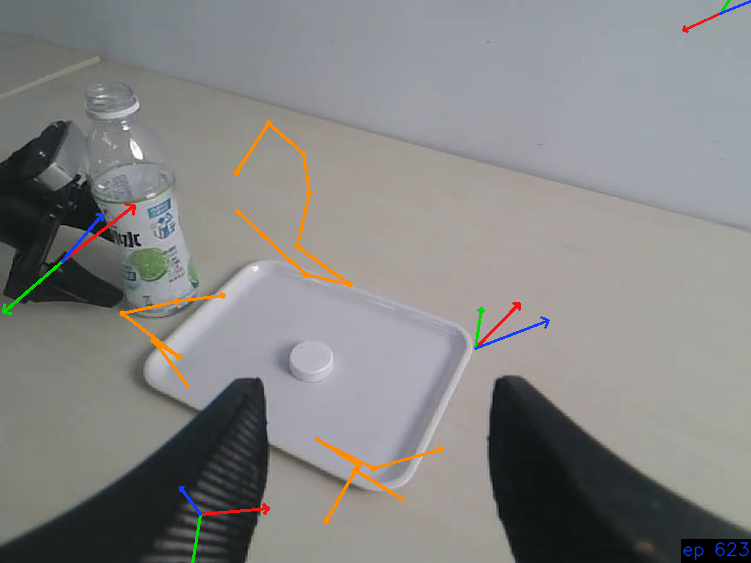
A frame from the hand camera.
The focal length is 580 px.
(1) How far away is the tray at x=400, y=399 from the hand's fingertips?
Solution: It's 16.0 inches.
